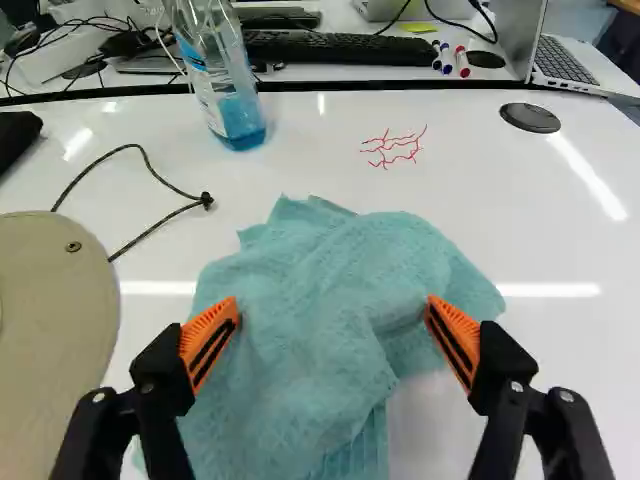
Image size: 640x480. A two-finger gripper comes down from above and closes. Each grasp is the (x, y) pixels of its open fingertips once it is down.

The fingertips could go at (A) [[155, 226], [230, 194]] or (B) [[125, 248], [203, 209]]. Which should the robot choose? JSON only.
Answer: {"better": "A", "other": "finger_hits_object"}

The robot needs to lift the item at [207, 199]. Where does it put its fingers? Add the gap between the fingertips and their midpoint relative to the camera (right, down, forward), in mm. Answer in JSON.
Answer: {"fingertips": [[158, 231], [227, 189]], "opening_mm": 84, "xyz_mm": [-146, -44, 260]}

